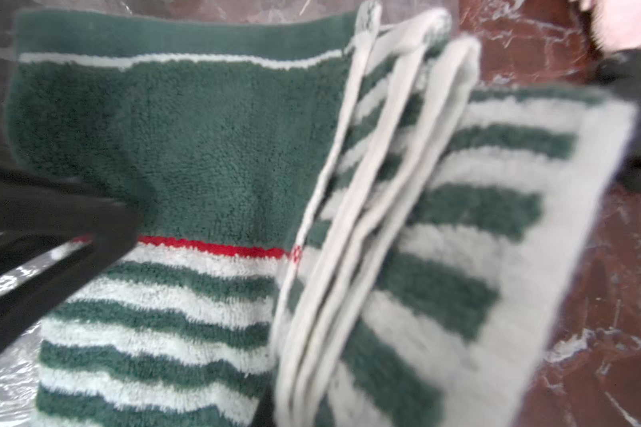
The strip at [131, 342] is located 74 millimetres from the end effector's fingertips.
